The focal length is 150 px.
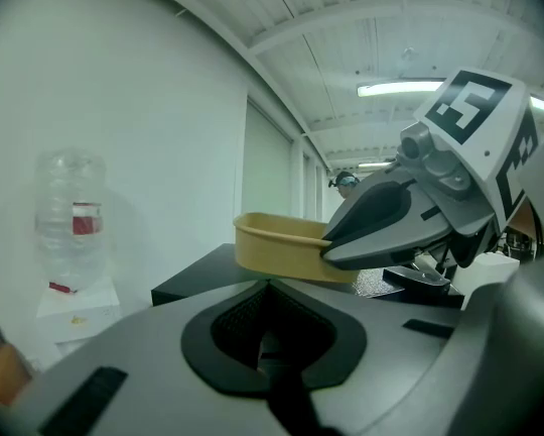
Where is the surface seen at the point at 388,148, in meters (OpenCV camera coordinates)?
(2.922, -1.665, 3.062)

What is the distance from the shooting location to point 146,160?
24.34 inches

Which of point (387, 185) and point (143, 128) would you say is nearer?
point (387, 185)

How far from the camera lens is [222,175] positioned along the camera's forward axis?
3.628 feet

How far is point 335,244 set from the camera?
0.128 meters

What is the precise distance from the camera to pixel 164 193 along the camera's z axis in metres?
0.730

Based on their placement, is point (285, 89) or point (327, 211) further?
point (327, 211)

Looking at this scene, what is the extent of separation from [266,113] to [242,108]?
2.491 feet

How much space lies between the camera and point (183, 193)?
0.836 metres

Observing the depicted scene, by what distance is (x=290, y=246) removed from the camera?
0.138 meters

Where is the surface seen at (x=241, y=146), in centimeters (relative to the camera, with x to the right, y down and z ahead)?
(-27.7, -64.8, 127.9)

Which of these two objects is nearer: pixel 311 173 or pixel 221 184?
pixel 221 184

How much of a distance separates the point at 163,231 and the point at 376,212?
931 mm

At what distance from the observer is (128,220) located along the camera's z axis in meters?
0.566

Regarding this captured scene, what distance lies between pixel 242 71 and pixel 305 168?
2.606m

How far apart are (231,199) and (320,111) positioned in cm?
223.7

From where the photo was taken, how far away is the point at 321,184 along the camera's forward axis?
397.0 centimetres

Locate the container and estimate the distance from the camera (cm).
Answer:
[277,243], 13.8 cm
